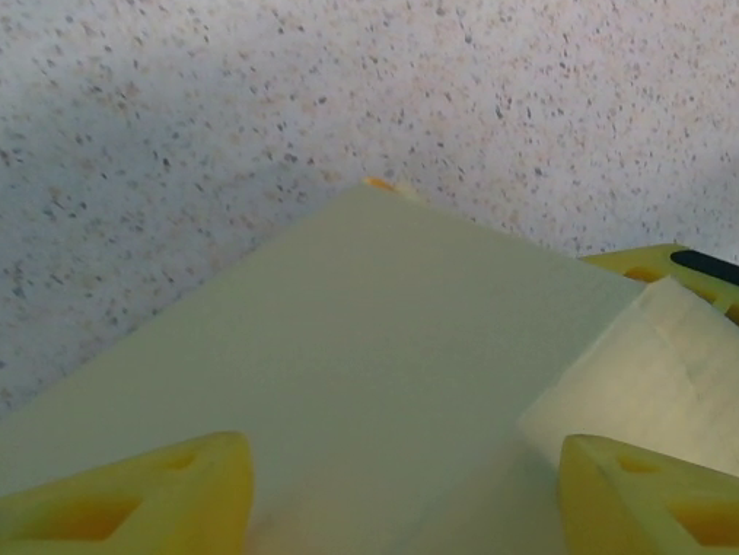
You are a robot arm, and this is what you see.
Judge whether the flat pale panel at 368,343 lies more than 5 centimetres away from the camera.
yep
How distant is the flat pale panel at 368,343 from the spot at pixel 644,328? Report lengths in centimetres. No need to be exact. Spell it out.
six centimetres
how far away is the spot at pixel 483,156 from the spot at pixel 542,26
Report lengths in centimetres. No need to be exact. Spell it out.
eight centimetres
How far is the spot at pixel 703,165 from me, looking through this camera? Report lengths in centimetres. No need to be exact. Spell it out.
twenty-nine centimetres
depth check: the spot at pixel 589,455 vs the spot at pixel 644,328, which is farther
the spot at pixel 644,328
